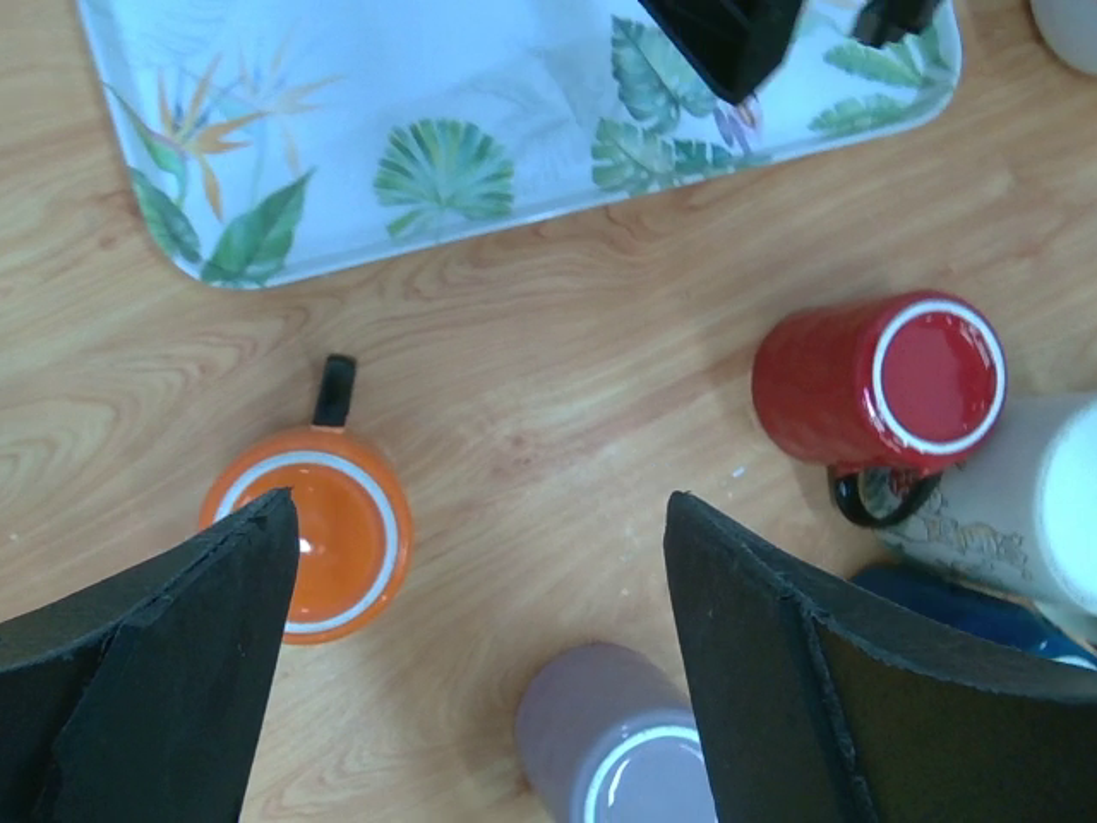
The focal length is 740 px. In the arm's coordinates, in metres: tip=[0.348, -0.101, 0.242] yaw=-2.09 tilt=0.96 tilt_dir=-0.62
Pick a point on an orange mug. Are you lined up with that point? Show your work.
Orange mug: pixel (314, 462)
Going straight down, the gripper lands at: (411, 478)
Gap right in the image ≈ -0.042 m
Gap up in the image ≈ 0.008 m
Image right, in the arm's axes = (cos(yaw), sin(yaw)) = (cos(-2.09), sin(-2.09)) = (-0.496, -0.868)
Image up, in the arm's axes = (-sin(yaw), cos(yaw)) = (0.868, -0.496)
Move = gap right × image right + gap up × image up = -0.042 × (-0.496, -0.868) + 0.008 × (0.868, -0.496) = (0.028, 0.032) m
Goal = tip + move = (0.348, -0.101) + (0.028, 0.032) = (0.376, -0.069) m
Distance to move = √(0.028² + 0.032²) = 0.043 m
Lined up (within 0.02 m)? 0.043 ≥ 0.02, so no
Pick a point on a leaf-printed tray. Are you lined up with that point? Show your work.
Leaf-printed tray: pixel (348, 132)
Going straight down, the gripper lands at: (411, 478)
Gap right in the image ≈ -0.035 m
Gap up in the image ≈ 0.170 m
Image right, in the arm's axes = (cos(yaw), sin(yaw)) = (cos(-2.09), sin(-2.09)) = (-0.496, -0.868)
Image up, in the arm's axes = (-sin(yaw), cos(yaw)) = (0.868, -0.496)
Move = gap right × image right + gap up × image up = -0.035 × (-0.496, -0.868) + 0.170 × (0.868, -0.496) = (0.165, -0.054) m
Goal = tip + move = (0.348, -0.101) + (0.165, -0.054) = (0.513, -0.155) m
Distance to move = √(0.165² + (-0.054)²) = 0.174 m
Lined up (within 0.02 m)? 0.174 ≥ 0.02, so no
